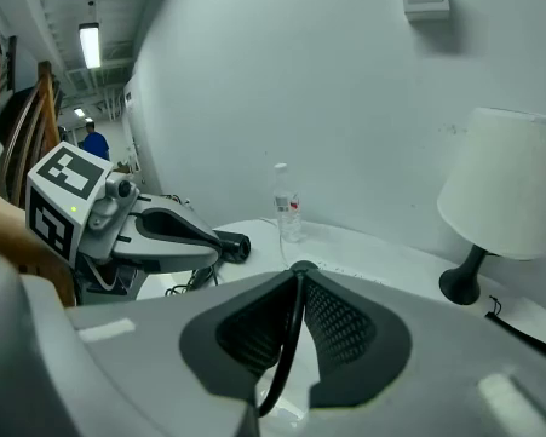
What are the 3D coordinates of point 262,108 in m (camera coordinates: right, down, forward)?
(-0.047, -0.361, 0.540)

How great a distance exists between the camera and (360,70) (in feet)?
0.93

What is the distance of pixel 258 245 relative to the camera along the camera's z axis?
54.9cm

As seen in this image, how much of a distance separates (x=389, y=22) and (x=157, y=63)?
1.75 m

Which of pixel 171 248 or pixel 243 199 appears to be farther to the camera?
pixel 243 199

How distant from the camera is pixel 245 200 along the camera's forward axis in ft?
2.90

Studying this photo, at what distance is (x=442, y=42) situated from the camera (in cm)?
14.4

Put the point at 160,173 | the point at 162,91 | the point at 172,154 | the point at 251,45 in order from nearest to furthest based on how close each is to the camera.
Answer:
1. the point at 251,45
2. the point at 162,91
3. the point at 172,154
4. the point at 160,173

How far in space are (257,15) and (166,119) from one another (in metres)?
1.29

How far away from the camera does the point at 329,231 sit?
536 millimetres

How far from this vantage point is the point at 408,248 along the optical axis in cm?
40.1

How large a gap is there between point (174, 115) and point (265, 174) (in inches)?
39.63

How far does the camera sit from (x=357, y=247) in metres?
0.46

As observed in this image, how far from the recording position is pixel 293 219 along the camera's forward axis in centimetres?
49.0

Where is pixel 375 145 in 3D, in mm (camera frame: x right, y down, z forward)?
(233, -161, 351)

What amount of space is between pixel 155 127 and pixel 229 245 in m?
1.98

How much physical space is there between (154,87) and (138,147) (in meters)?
2.05

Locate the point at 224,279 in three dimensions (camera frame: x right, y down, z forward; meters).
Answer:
(-0.121, 0.151, 0.459)

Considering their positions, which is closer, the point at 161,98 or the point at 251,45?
the point at 251,45

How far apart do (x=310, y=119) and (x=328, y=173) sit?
0.529 ft

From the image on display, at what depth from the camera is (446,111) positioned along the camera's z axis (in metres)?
0.21

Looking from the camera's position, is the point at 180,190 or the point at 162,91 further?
the point at 180,190

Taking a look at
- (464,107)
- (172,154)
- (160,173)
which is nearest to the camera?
(464,107)
